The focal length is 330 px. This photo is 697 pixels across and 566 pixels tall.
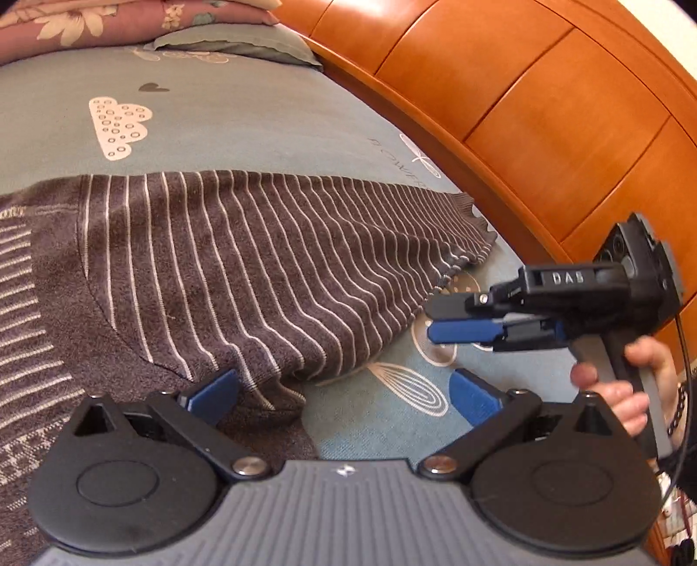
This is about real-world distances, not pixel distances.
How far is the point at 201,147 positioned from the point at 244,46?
444 mm

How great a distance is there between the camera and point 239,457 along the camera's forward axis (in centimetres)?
6.4

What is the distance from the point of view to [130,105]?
25.1cm

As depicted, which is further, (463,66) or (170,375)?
(463,66)

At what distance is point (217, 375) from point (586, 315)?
0.753 feet

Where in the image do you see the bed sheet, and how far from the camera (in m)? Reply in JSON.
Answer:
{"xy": [217, 109], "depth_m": 0.324}

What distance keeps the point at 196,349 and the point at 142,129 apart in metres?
0.235

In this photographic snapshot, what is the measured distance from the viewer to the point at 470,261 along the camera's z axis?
0.380 meters

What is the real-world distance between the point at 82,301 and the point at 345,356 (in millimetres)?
162

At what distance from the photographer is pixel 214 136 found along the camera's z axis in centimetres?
28.5

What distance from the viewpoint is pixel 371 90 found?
60.0cm

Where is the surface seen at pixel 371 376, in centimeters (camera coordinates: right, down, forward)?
(1.8, 5.5, 21.6)

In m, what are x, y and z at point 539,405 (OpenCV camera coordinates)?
(0.058, 0.033, 0.081)

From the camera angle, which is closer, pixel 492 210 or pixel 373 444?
pixel 373 444

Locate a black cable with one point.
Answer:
(684,348)

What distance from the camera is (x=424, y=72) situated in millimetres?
530

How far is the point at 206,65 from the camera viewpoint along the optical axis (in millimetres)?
403

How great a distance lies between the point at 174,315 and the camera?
16.4 centimetres

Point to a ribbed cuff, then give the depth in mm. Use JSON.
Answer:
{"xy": [481, 228], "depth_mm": 464}

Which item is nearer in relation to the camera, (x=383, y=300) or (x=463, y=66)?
(x=383, y=300)
